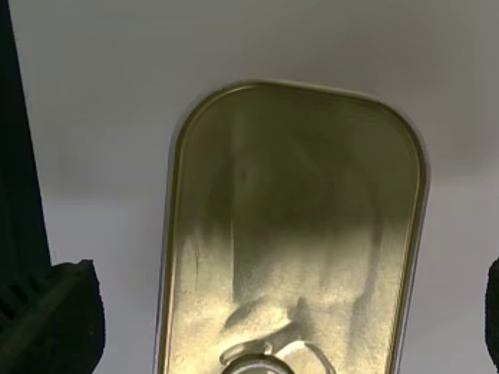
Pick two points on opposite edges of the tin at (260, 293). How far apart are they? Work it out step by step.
True size: about 5.7 cm
Opposite edges: (160, 284), (407, 308)
Size in the image = sqrt((407 - 160)^2 + (308 - 284)^2) = 248 px
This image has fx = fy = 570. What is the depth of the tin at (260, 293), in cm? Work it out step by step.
Distance from the camera = focal length * true size / size in the image = 570 * 5.7 / 248 = 13.1 cm
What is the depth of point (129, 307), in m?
0.174
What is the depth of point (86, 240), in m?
0.169
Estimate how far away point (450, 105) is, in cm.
16.9
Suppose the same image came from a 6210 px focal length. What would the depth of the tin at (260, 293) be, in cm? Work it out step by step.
Distance from the camera = focal length * true size / size in the image = 6210 * 5.7 / 248 = 142.7 cm
